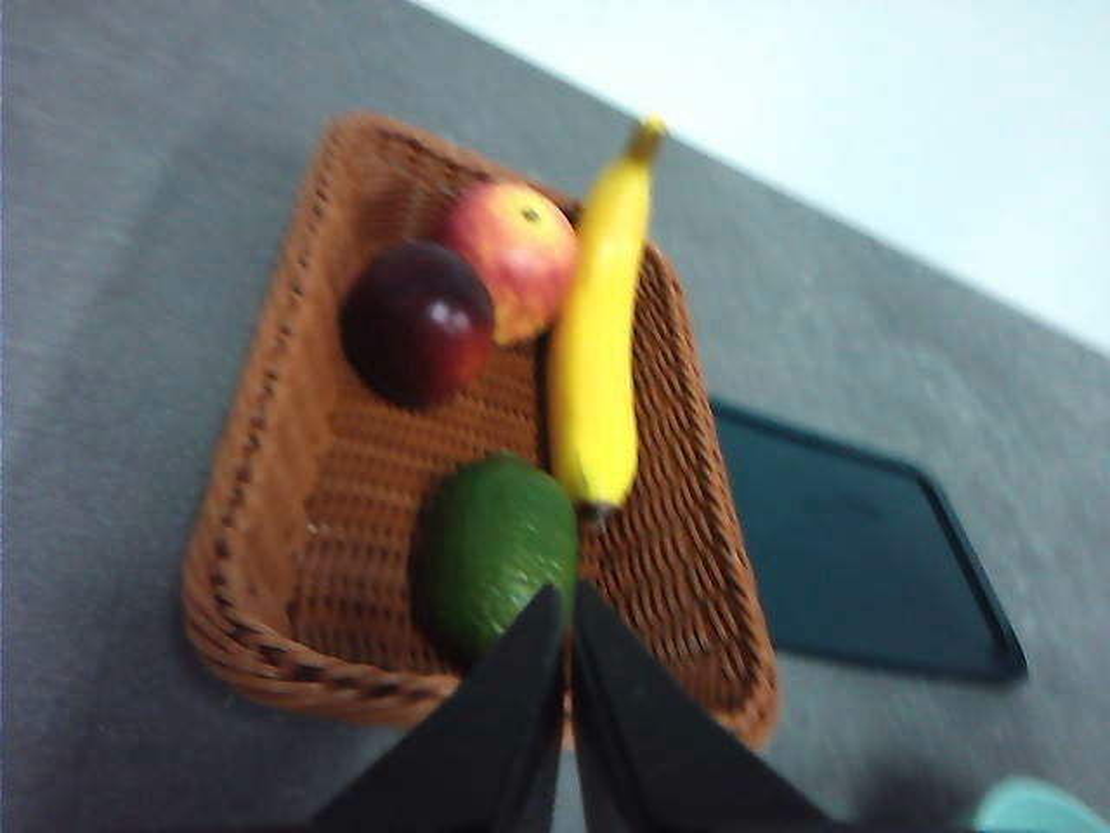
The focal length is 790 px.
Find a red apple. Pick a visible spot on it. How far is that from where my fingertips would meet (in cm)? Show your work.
Where the fingertips would meet: pixel (574, 606), depth ≈ 12.3 cm
Red apple: pixel (514, 254), depth ≈ 34.9 cm
Forward = object depth − fingertip depth = 34.9 − 12.3 = 22.6 cm
Right of the fingertips ≈ -2.5 cm
Down from the fingertips ≈ -10.2 cm
Total distance = √(forward² + right² + down²) = √(22.6² + (-2.5)² + (-10.2)²) = 24.9 cm
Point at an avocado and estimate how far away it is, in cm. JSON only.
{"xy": [495, 552], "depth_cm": 26.4}
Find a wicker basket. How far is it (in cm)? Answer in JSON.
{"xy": [261, 502], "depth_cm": 23.1}
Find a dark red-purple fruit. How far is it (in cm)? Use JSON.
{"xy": [417, 321], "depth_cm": 30.9}
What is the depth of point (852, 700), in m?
0.382
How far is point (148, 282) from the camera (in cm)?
32.9
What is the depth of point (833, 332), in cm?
63.5
